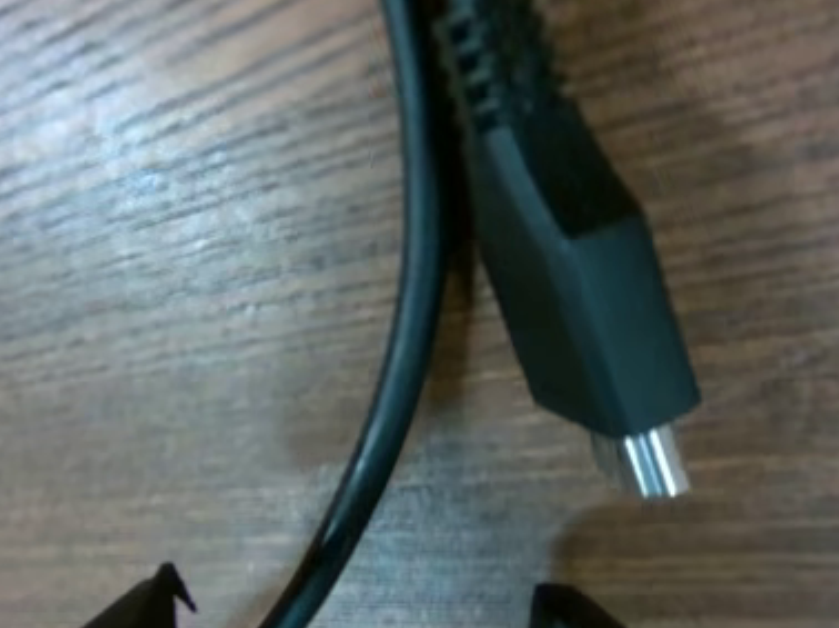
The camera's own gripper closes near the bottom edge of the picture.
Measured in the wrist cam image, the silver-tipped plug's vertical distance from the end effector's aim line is 2.8 cm up.
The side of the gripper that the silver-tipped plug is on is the right.
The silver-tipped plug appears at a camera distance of 7.7 cm.
